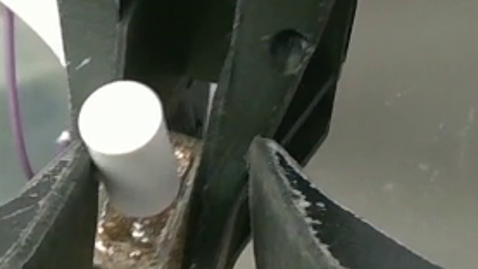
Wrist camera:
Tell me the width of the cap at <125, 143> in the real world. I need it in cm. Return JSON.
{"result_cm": 1.6}

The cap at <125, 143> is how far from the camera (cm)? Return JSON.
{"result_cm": 12.5}

